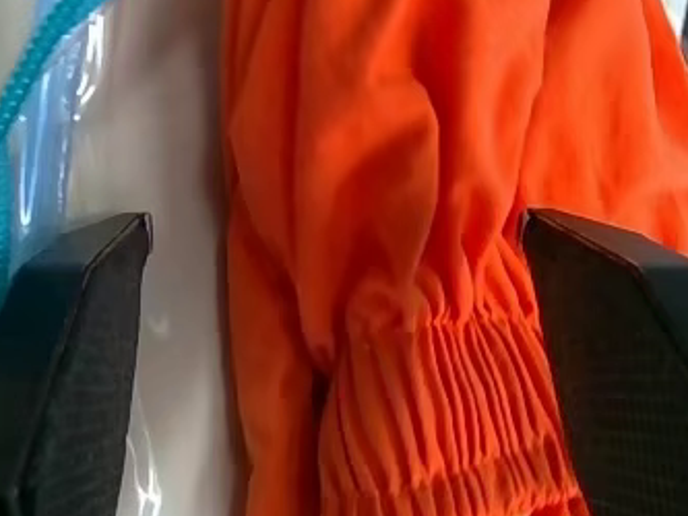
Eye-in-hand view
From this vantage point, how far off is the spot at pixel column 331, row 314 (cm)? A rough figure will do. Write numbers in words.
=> eleven centimetres
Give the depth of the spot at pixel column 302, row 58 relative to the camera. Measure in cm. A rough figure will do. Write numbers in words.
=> eleven centimetres
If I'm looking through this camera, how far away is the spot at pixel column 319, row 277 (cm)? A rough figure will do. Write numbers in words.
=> eleven centimetres
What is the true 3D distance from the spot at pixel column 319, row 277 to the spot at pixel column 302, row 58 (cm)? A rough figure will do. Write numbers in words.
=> three centimetres
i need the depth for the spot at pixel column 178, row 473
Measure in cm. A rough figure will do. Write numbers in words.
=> twelve centimetres
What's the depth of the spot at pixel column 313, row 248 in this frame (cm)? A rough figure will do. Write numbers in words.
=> eleven centimetres
